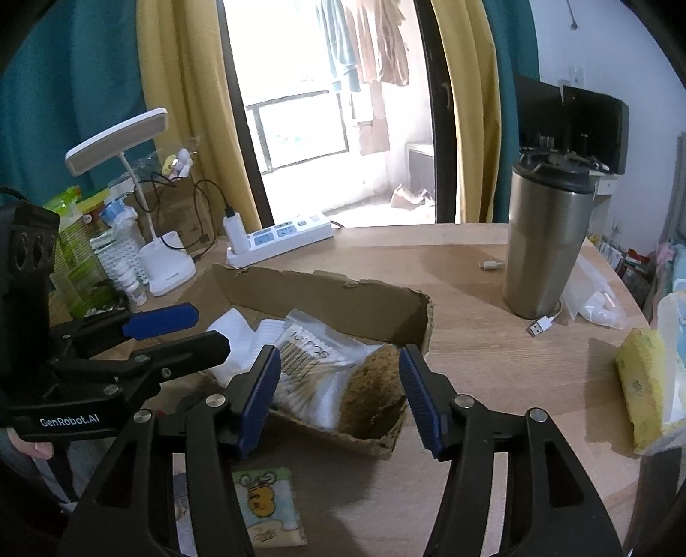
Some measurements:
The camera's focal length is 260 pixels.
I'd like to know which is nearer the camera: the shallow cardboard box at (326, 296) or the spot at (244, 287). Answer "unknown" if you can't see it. The shallow cardboard box at (326, 296) is nearer.
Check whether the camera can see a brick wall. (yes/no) no
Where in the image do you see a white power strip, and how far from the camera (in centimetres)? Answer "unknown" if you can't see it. (279, 240), 43.1 cm
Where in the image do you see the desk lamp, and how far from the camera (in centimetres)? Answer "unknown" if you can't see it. (167, 266), 42.7 cm
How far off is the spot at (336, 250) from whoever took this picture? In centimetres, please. About 42.4 cm.
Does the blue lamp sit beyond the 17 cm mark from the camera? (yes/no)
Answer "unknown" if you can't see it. unknown
